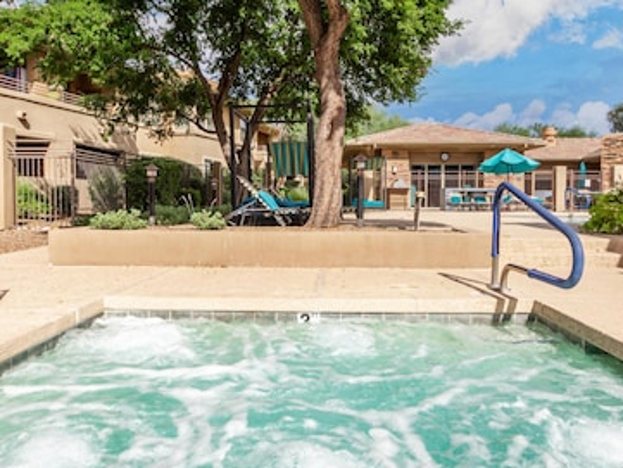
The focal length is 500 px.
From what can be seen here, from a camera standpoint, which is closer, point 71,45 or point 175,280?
point 175,280

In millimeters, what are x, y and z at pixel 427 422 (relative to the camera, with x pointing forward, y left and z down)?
(3111, -706, 1138)

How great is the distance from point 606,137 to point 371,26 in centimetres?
1761

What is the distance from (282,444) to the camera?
9.45ft

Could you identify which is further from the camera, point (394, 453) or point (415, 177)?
point (415, 177)

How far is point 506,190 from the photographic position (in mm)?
4896

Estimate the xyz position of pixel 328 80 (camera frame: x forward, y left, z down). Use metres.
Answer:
(7.93, -0.28, -2.51)

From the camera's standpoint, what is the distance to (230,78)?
13.0 m

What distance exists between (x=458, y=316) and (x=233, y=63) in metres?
10.1

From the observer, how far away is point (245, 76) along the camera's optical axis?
47.1ft

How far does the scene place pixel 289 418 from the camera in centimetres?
318

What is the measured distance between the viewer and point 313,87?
43.3 feet

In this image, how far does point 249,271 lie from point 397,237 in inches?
81.0

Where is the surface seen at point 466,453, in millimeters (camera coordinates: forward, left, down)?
(2794, -849, 1188)

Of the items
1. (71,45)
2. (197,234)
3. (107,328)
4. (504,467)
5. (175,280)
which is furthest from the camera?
(71,45)

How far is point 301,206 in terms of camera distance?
10.8 m

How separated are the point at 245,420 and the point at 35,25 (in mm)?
13687

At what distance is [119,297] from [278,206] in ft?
19.2

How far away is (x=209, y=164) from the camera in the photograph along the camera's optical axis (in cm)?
2627

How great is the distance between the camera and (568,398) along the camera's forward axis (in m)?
3.30

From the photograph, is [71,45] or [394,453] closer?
[394,453]

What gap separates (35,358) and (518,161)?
16.7m

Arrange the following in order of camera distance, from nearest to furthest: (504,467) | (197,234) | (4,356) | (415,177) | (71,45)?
(504,467)
(4,356)
(197,234)
(71,45)
(415,177)
